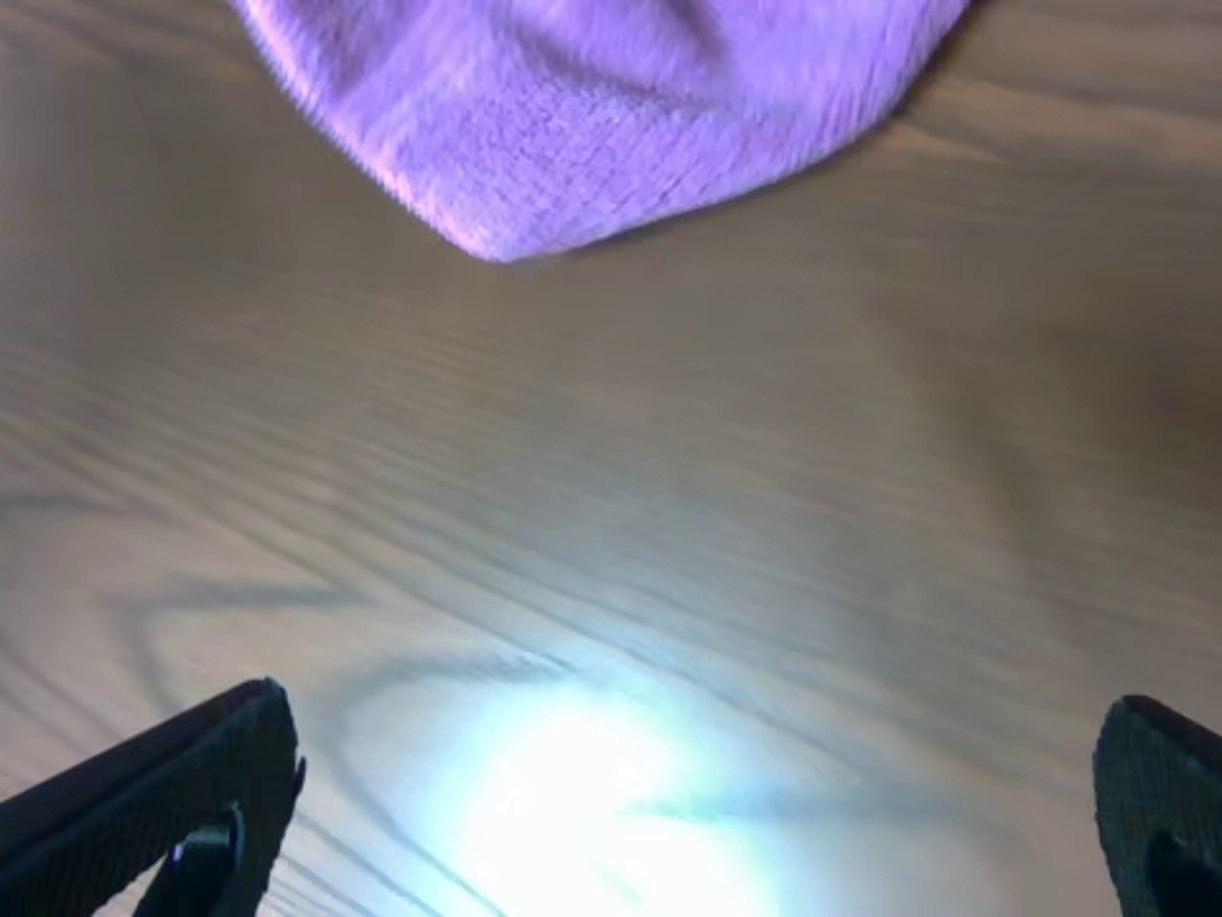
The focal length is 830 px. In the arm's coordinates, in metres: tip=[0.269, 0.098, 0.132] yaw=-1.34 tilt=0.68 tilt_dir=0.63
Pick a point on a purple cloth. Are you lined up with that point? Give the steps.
Purple cloth: at (553, 118)
Spot straight below the gripper: (845, 675)
Error right in the picture ≈ -0.090 m
Error up in the picture ≈ 0.176 m
Picture right, in the arm's axes = (cos(yaw), sin(yaw)) = (cos(-1.34), sin(-1.34)) = (0.229, -0.973)
Picture up, in the arm's axes = (-sin(yaw), cos(yaw)) = (0.973, 0.229)
Move = error right × picture right + error up × picture up = -0.090 × (0.229, -0.973) + 0.176 × (0.973, 0.229) = (0.151, 0.128) m
New position = tip + move = (0.269, 0.098) + (0.151, 0.128) = (0.420, 0.226) m
Length of the move = √(0.151² + 0.128²) = 0.198 m
Lined up (within 0.02 m)? 0.198 ≥ 0.02, so no
